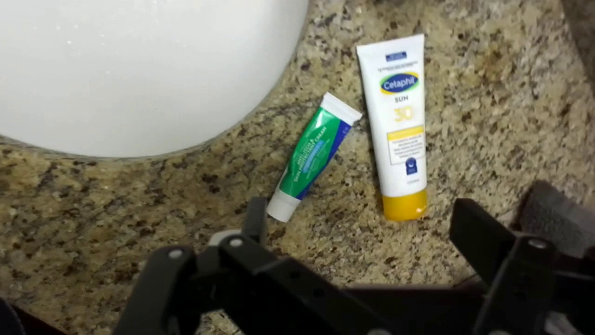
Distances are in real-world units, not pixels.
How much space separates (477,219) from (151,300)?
0.121 metres

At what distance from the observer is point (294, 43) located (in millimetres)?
275

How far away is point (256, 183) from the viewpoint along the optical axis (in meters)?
0.306

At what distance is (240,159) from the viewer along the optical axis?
29.5 centimetres

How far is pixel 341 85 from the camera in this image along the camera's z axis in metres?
0.289

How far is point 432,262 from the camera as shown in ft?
1.267

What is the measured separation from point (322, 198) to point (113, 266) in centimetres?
19.8

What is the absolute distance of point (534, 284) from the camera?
8.8cm

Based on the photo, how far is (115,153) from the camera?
0.281 meters

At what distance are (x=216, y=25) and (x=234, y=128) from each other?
0.265 feet

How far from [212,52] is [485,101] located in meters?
0.253

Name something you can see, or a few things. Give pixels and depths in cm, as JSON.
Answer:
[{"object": "white tube", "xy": [397, 127], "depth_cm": 29.3}, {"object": "green tube", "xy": [313, 158], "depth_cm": 29.3}]

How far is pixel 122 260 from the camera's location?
0.304 meters

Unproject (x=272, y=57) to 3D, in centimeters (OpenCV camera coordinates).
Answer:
(-2.0, -9.1, 27.7)

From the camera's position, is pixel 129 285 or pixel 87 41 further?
pixel 129 285

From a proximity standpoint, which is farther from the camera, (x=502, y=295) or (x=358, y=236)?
(x=358, y=236)

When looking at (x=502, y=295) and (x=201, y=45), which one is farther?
(x=201, y=45)

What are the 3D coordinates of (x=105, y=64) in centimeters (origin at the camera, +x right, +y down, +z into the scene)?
(-14.4, -7.8, 25.6)
